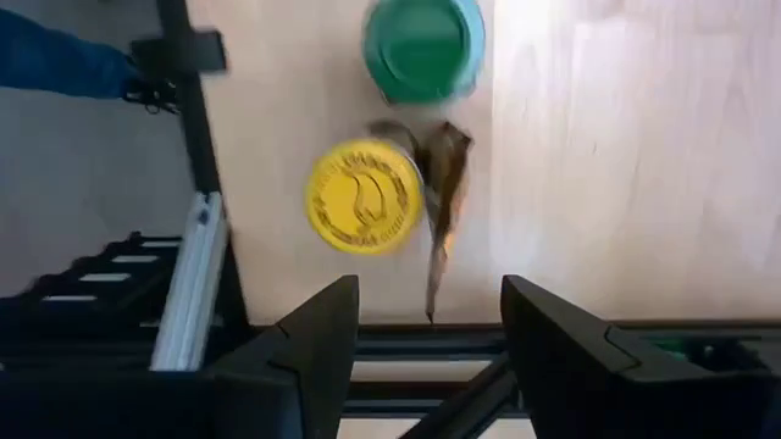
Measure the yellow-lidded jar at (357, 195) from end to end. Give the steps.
True size ≈ 4.7 cm
Endpoints: (306, 195), (421, 195)
Apparent size = 421 − 306 = 115 px
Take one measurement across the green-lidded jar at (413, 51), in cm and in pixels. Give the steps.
True size ≈ 4.5 cm
Endpoints: (364, 51), (483, 51)
Apparent size = 483 − 364 = 119 px
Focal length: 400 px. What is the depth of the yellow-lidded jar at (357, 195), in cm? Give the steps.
Depth = focal length × true size / apparent size = 400 × 4.7 / 115 = 16.3 cm
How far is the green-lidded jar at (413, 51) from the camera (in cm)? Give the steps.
Depth = focal length × true size / apparent size = 400 × 4.5 / 119 = 15.1 cm
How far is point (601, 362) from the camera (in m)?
0.064
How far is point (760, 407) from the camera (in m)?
0.040
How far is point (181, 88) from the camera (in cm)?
25.7
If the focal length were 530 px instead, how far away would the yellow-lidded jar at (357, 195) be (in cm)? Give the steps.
Depth = focal length × true size / apparent size = 530 × 4.7 / 115 = 21.7 cm
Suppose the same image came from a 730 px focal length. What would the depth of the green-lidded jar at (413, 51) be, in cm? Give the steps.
Depth = focal length × true size / apparent size = 730 × 4.5 / 119 = 27.6 cm
